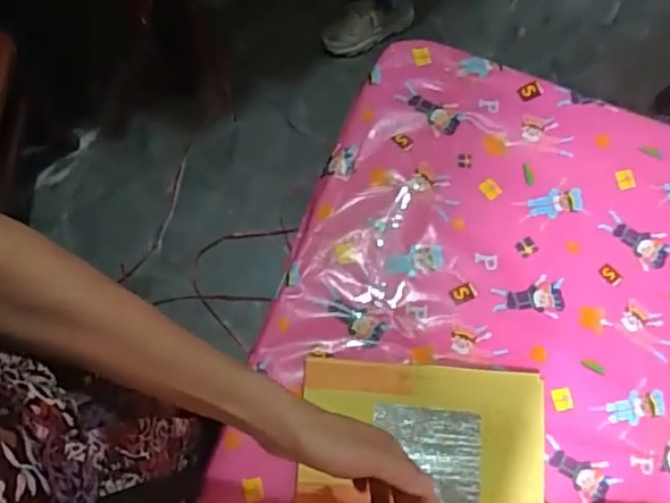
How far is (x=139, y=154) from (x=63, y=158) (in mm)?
169

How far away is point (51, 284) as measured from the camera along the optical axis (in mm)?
379

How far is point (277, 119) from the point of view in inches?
65.14

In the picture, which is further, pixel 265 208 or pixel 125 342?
pixel 265 208

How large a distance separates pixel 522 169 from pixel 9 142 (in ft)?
3.34

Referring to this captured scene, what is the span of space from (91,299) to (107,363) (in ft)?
0.15

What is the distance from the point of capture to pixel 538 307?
2.210 feet

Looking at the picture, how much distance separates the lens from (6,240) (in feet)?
1.20

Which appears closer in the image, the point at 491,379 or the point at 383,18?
the point at 491,379

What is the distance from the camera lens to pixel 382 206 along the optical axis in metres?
0.69

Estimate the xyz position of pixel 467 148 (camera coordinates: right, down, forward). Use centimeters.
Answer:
(14.1, -11.0, 71.7)

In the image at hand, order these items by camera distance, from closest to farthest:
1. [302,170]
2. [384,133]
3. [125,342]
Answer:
1. [125,342]
2. [384,133]
3. [302,170]

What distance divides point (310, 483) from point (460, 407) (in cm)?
15.9

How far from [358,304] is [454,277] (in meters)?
0.10

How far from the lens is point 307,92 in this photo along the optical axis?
1.63m

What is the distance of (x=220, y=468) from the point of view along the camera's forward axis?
0.61 metres

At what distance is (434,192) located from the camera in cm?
70.0

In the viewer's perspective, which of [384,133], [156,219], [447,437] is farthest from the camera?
[156,219]

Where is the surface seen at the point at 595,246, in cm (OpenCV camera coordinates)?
(26.9, -0.4, 69.4)

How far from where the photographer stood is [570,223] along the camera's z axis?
70.1 cm

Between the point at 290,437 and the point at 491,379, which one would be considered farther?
the point at 491,379

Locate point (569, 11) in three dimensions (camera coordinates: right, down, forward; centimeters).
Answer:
(57.9, -59.3, 168.1)

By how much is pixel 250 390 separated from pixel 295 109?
1.31 m
